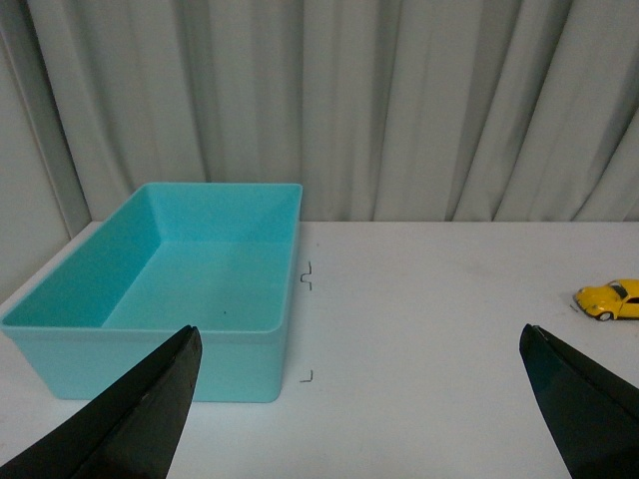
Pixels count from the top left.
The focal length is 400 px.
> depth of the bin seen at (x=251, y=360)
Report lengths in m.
0.337 meters from the camera.
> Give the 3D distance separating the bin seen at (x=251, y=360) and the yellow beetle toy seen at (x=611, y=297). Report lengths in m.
About 0.424 meters.
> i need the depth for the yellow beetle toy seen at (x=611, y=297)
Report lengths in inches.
Estimated at 18.3 inches.
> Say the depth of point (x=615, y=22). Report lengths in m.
Roughly 0.511 meters from the viewpoint.
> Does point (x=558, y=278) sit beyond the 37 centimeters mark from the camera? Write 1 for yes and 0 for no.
1
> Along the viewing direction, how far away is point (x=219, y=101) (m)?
That's 0.559 meters.
